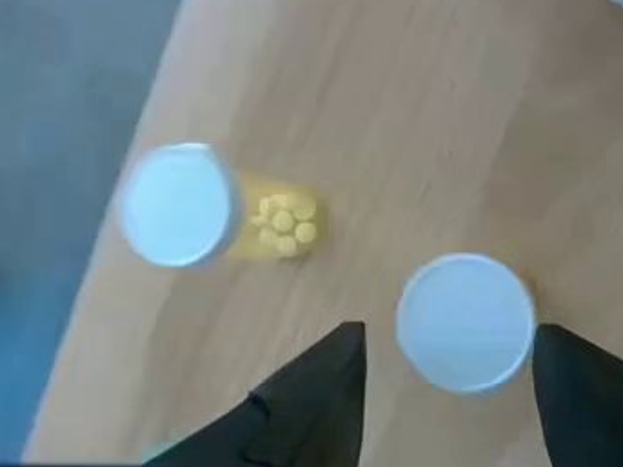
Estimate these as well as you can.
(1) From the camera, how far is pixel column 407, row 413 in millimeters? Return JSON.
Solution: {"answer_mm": 174}
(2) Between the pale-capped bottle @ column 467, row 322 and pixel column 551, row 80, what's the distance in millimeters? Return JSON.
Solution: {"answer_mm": 89}
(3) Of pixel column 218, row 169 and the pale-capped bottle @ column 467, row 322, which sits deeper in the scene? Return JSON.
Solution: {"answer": "pixel column 218, row 169"}
